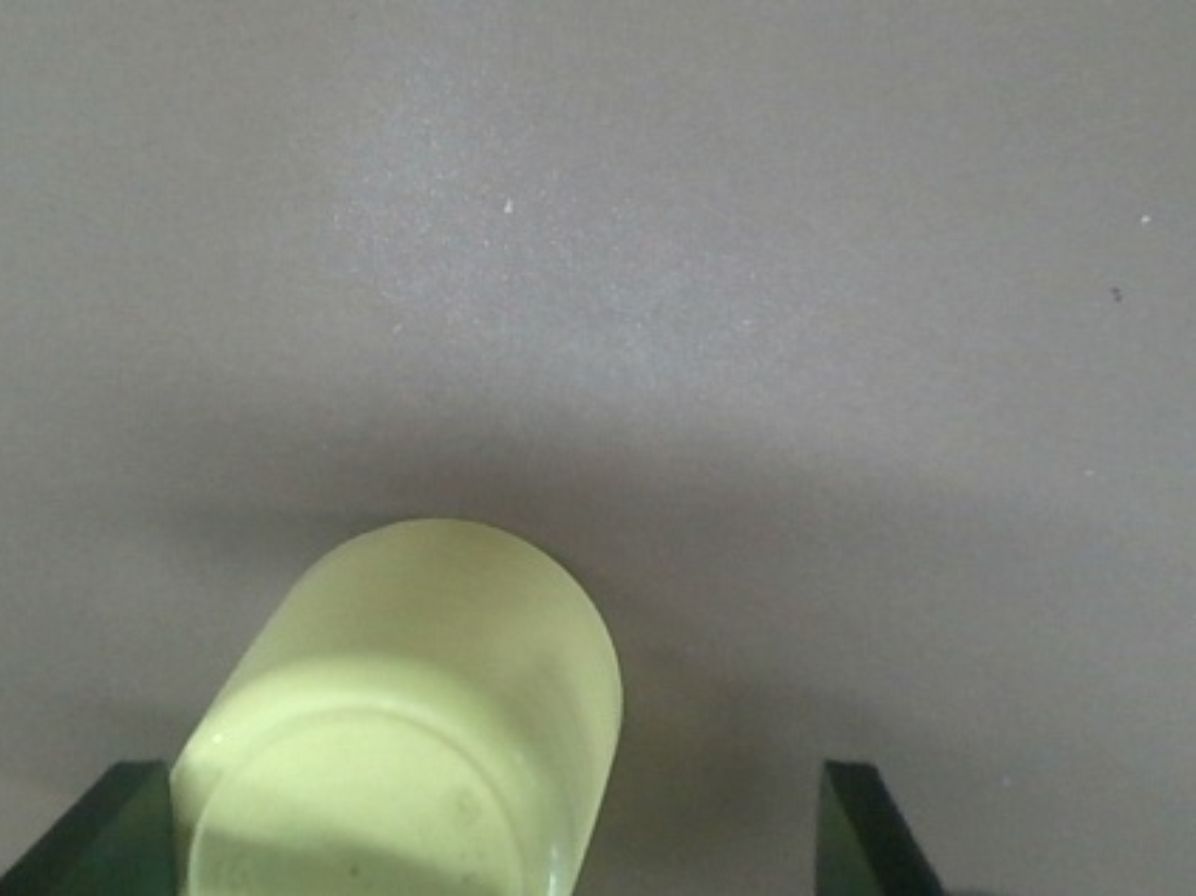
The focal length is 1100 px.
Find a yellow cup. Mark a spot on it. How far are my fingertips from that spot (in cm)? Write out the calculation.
Where the fingertips would meet: at (507, 789), depth ≈ 16.4 cm
Yellow cup: at (392, 775), depth ≈ 14.3 cm
Ahead = object depth - fingertip depth = 14.3 - 16.4 = -2.1 cm
Right of the fingertips ≈ -1.4 cm
Down from the fingertips ≈ -0.9 cm
Straight-line distance = √(ahead² + right² + down²) = √((-2.1)² + (-1.4)² + (-0.9)²) = 2.7 cm
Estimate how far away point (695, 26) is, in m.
0.23
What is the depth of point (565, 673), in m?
0.18
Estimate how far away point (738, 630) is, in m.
0.23
